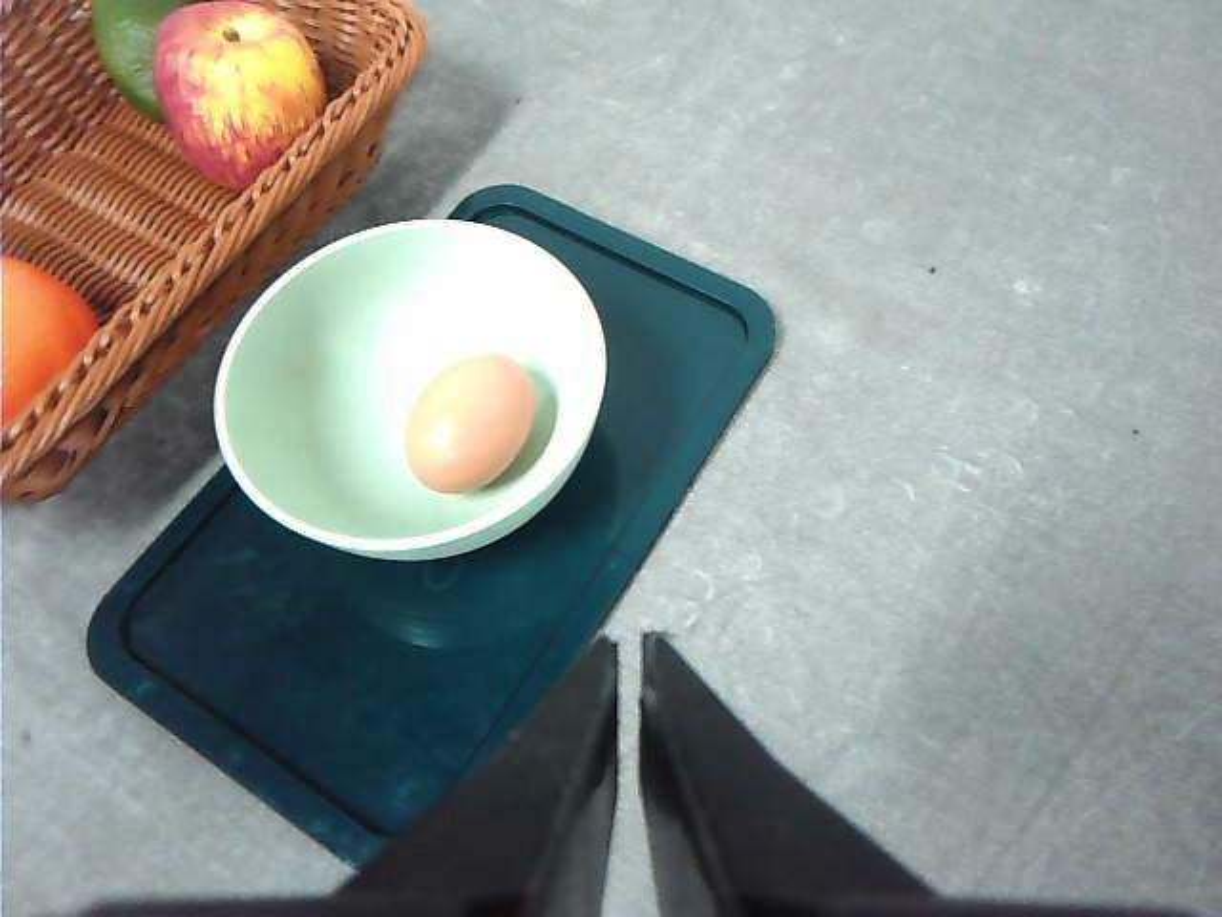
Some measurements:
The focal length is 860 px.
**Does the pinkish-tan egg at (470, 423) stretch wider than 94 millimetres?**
No

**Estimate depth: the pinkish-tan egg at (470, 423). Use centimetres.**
30.7 centimetres

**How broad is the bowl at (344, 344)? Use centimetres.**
13.2 centimetres

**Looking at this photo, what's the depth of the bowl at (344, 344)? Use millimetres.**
341 millimetres

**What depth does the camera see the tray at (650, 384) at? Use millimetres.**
364 millimetres

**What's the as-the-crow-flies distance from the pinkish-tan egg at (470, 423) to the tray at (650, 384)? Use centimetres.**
8.9 centimetres

